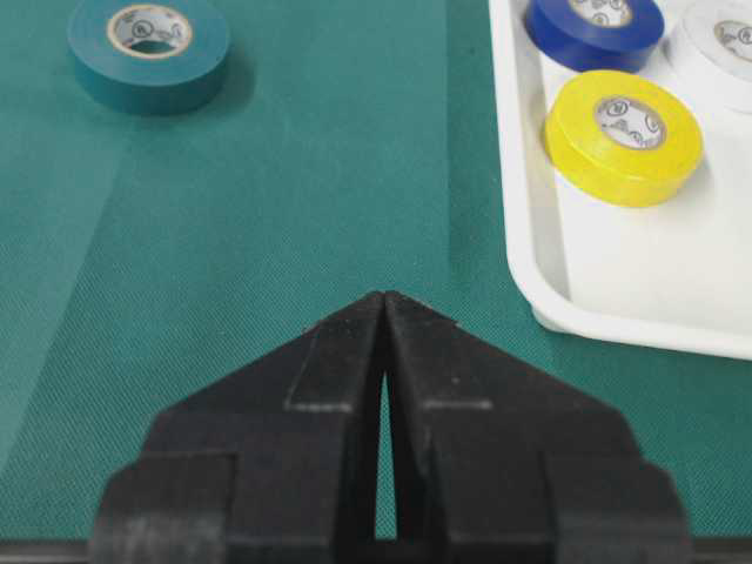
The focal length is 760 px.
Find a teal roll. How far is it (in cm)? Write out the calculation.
Location: (94, 58)
Opposite edges: (74, 58), (226, 58)
Span in the image = 226 − 74 = 152 px
Physical span ≈ 6.3 cm
Distance from the camera = focal length × physical span ÷ span in the image = 760 × 6.3 ÷ 152 = 31.5 cm
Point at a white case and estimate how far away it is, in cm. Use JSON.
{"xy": [622, 269], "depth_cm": 31.4}
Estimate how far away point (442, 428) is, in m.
0.081
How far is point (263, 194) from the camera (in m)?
0.313
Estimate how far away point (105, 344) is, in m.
0.266
